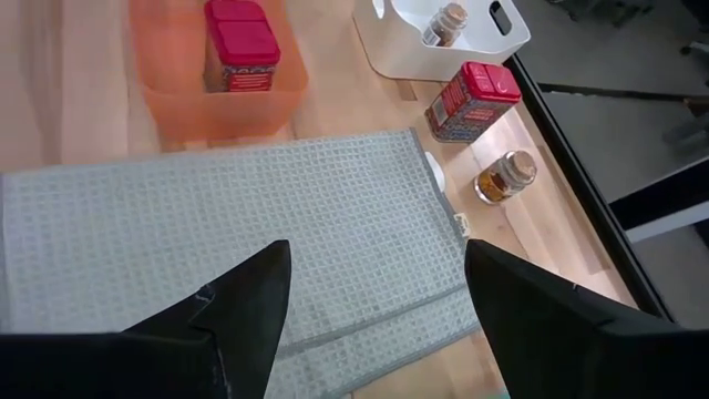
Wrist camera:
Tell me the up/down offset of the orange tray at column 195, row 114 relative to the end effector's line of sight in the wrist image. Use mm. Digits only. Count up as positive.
+17
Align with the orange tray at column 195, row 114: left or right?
left
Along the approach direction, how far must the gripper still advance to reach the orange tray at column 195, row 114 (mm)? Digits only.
189
